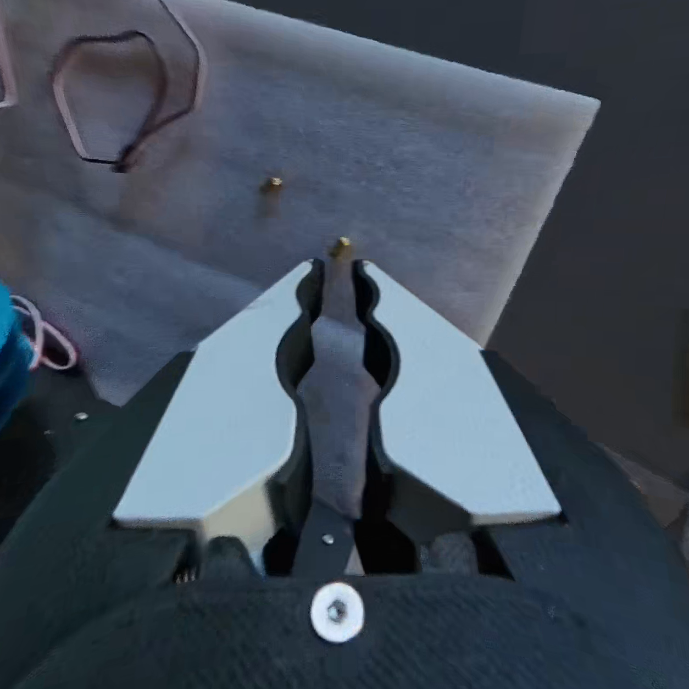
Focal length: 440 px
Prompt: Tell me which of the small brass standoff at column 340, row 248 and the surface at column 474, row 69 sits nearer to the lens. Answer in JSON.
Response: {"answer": "surface at column 474, row 69"}

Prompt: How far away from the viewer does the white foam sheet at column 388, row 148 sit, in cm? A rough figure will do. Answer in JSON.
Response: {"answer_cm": 16}

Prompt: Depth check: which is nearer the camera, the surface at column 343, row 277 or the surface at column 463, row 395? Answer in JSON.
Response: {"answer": "surface at column 463, row 395"}

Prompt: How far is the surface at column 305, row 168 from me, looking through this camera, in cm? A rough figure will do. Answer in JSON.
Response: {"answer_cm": 17}

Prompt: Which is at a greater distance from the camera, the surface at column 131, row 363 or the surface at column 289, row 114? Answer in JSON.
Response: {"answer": "surface at column 131, row 363"}

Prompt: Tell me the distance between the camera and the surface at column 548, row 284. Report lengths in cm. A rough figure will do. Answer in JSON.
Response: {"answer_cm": 16}

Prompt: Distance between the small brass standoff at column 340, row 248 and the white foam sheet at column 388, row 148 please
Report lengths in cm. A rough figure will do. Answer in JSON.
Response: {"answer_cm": 4}

